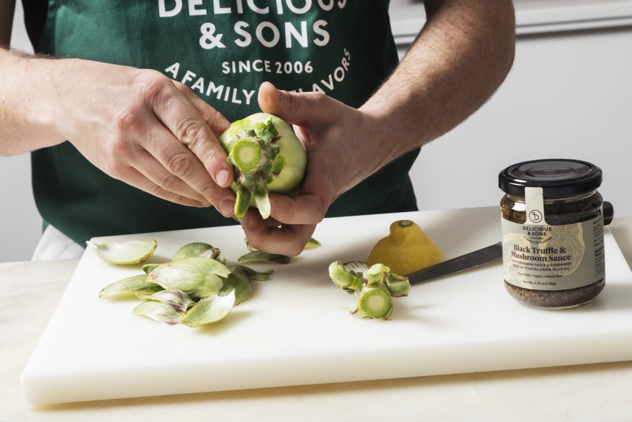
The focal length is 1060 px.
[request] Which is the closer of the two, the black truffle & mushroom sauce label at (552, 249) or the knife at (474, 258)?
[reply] black truffle & mushroom sauce label
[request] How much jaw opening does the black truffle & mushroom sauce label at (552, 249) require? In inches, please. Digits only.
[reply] 2.5
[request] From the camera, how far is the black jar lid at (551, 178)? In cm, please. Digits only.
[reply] 65.4
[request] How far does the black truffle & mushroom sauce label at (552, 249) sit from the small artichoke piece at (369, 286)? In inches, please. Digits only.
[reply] 4.7
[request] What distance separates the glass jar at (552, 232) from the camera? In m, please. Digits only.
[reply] 0.653
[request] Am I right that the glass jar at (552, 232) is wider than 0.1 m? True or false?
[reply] False
